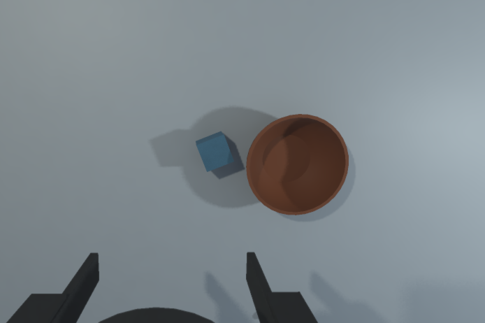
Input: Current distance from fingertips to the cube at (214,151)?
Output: 5.1 in, roughly.
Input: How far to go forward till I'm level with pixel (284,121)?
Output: 4.7 in from the fingertips.
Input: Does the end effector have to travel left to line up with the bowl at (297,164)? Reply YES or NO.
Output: NO.
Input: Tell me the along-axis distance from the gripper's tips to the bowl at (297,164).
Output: 5.5 in forward.
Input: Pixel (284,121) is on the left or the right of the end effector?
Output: Right, as far as I can tell.
